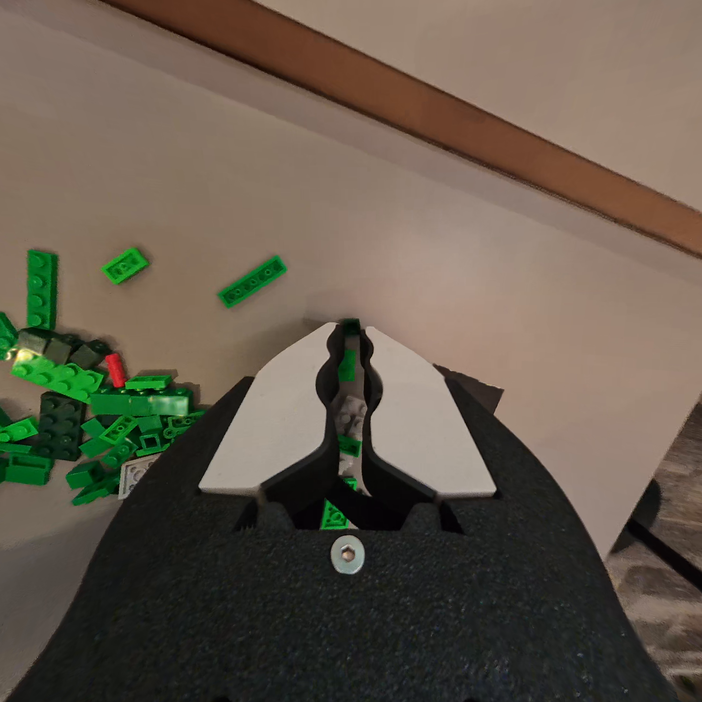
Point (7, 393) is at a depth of 132mm.
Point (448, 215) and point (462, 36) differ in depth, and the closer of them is point (462, 36).
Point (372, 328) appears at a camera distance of 121mm.
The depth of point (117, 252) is 125mm.
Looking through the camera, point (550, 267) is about 156mm away.
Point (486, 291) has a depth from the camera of 154mm.
